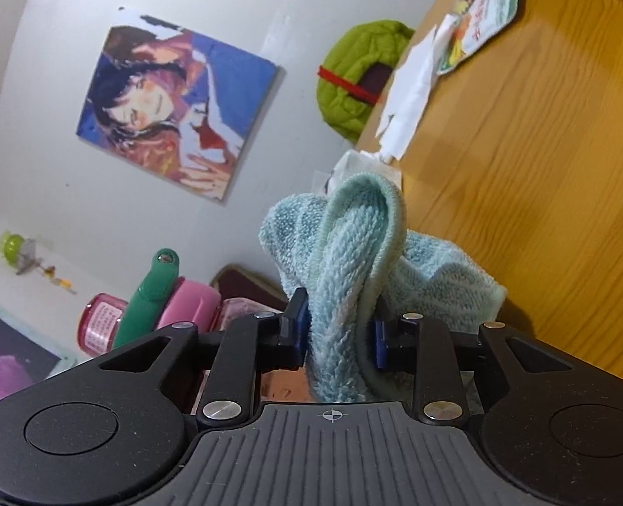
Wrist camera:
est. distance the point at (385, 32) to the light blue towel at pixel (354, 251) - 1.4m
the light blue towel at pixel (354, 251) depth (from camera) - 0.1m
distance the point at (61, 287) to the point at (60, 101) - 0.9m
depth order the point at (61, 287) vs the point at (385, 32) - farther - the point at (61, 287)
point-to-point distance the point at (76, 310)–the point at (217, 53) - 1.4m
